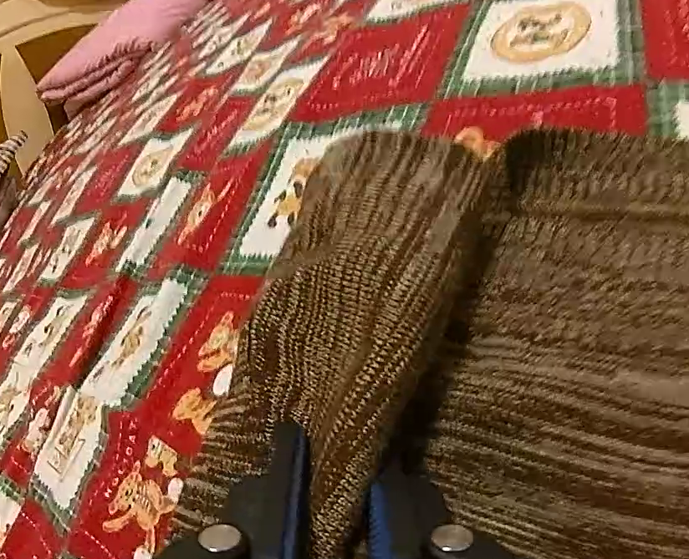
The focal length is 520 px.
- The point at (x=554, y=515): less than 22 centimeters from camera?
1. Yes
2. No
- 1
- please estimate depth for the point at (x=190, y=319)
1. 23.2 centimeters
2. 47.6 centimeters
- 1
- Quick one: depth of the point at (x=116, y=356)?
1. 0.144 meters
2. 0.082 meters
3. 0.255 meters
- 3
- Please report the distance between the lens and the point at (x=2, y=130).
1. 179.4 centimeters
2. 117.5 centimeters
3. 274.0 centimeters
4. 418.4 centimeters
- 2
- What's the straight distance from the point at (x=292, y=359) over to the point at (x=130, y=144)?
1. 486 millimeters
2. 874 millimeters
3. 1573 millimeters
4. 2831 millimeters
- 1
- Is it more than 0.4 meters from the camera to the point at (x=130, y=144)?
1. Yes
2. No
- 1
